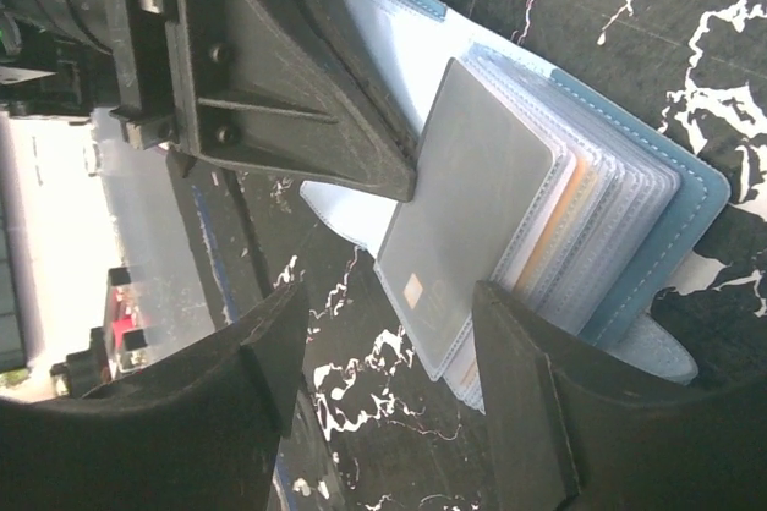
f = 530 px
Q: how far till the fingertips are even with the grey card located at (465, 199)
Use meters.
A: 0.024 m
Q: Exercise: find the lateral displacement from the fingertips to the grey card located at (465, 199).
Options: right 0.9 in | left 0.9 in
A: right 0.9 in
